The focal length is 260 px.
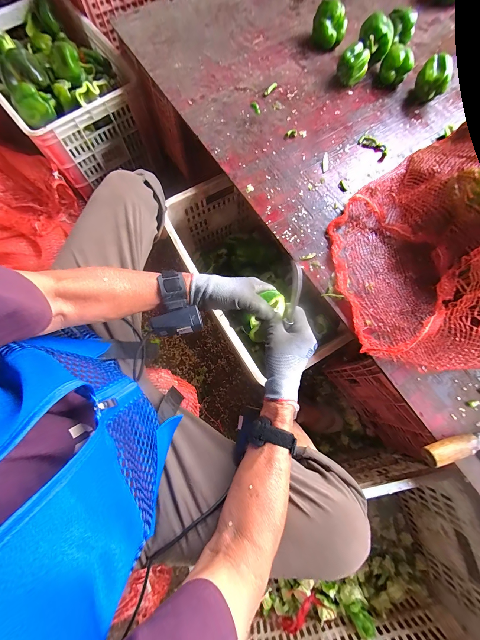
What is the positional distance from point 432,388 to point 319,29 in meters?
0.897

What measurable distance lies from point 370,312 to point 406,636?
0.679 m

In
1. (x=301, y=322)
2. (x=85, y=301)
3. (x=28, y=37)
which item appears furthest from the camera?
(x=28, y=37)

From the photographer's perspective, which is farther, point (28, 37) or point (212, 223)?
point (28, 37)

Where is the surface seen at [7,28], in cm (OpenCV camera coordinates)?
(-76.2, -95.4, 83.6)

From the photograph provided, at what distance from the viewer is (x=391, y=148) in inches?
23.59

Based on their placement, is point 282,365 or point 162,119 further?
point 162,119

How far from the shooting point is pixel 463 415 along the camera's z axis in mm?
442

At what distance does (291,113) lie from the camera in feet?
2.051

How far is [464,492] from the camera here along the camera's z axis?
0.471m

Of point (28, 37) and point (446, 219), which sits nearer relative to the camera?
point (446, 219)

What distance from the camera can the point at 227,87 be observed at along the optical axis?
2.124 ft

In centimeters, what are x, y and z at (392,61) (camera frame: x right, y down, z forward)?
(37.0, -62.5, 61.9)

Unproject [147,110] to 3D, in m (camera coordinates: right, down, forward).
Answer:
(-0.283, -0.642, 0.782)

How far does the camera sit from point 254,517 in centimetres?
29.9

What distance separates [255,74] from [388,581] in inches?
49.66

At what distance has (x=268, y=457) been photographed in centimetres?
32.8

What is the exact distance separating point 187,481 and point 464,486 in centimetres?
50.2

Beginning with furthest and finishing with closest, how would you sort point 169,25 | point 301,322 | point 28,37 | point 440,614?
point 28,37 → point 169,25 → point 440,614 → point 301,322

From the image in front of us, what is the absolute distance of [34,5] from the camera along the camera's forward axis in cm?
81.2

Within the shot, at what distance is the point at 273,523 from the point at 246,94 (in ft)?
2.869

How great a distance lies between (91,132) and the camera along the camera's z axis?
77.4 centimetres

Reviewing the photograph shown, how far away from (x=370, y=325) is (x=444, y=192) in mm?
275
